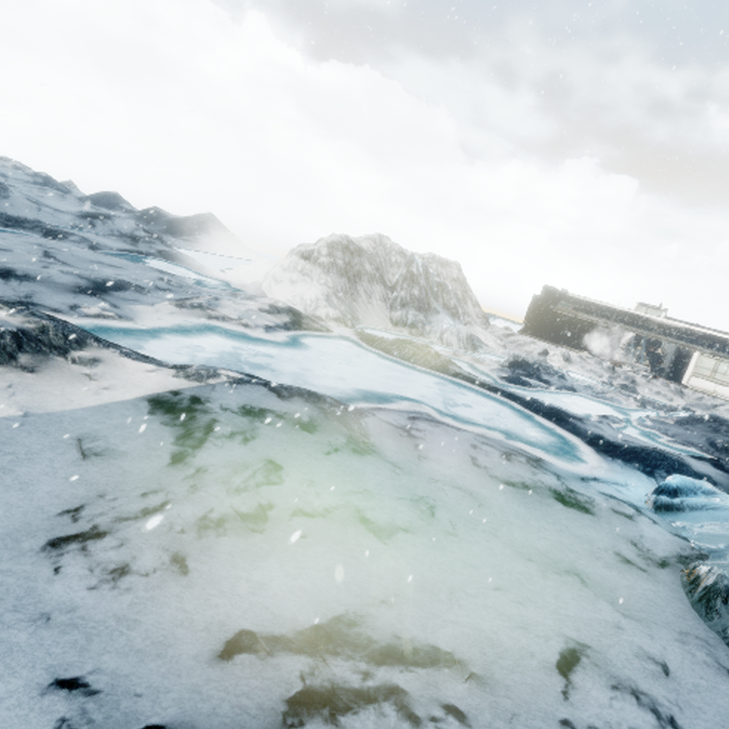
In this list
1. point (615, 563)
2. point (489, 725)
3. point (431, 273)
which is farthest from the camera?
point (431, 273)

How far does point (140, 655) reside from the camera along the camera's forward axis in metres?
4.83

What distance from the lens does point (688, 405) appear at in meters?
31.7

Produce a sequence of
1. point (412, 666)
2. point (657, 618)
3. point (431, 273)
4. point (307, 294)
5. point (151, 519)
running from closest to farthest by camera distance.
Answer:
point (412, 666) → point (151, 519) → point (657, 618) → point (307, 294) → point (431, 273)

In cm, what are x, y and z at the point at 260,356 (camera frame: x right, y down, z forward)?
(-398, -27, 1885)

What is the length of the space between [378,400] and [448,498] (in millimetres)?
7014

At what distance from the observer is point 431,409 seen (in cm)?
1671

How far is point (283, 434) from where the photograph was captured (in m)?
10.4

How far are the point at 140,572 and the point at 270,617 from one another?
5.49ft

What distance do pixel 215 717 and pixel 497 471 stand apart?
8.81 meters

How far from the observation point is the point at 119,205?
245 ft

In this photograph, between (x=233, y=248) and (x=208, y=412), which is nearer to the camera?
(x=208, y=412)

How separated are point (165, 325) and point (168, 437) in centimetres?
1080

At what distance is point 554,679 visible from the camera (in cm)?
550

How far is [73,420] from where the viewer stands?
9.26 m

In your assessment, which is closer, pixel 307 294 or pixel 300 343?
pixel 300 343

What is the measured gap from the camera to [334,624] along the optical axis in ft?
18.9

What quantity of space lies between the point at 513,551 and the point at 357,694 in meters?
4.64

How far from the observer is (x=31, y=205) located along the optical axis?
40.3 metres

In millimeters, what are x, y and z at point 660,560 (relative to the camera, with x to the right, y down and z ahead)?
(6086, 4045, 9121)

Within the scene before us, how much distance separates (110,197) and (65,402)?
77528 millimetres

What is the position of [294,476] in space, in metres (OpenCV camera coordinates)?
(-1.28, 2.11, 8.90)

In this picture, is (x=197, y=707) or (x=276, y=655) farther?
(x=276, y=655)
